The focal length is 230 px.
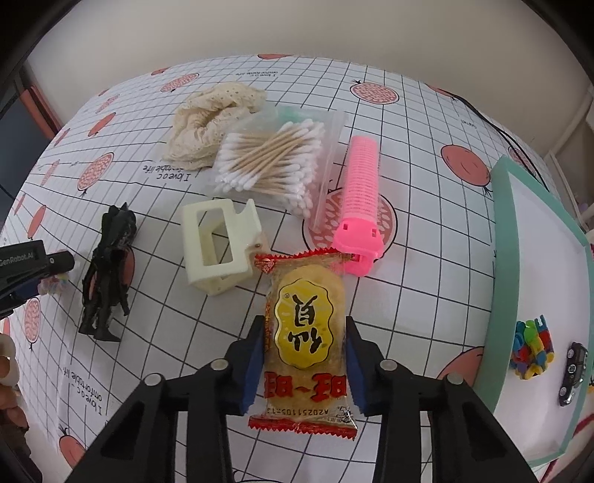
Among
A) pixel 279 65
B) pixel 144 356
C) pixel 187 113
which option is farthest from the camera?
pixel 279 65

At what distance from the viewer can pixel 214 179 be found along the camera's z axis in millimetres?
138

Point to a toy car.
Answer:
[573,366]

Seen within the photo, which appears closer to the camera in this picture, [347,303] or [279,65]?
[347,303]

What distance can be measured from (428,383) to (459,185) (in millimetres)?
184

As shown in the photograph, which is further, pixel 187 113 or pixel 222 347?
pixel 187 113

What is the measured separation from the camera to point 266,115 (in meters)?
0.14

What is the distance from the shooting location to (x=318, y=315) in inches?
3.97

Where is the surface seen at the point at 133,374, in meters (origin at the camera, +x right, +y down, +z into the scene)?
(-0.117, 0.079, 0.113)

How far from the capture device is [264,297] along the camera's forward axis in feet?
0.44

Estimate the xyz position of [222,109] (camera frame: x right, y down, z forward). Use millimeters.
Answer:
(-70, -137, 163)

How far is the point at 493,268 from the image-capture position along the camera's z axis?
5.43 inches

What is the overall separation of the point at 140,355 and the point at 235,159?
0.15m

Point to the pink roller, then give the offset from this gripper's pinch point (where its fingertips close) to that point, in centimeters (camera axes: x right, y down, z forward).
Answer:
(358, 200), offset (3.3, -7.2, -0.1)

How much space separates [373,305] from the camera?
13.1cm

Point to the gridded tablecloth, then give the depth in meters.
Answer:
(427, 289), 0.134 meters

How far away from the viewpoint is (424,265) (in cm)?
14.0

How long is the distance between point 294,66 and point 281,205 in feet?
0.90

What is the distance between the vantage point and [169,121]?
20.9 centimetres

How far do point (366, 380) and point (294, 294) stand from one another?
0.05 meters

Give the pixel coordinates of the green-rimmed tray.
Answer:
(501, 261)
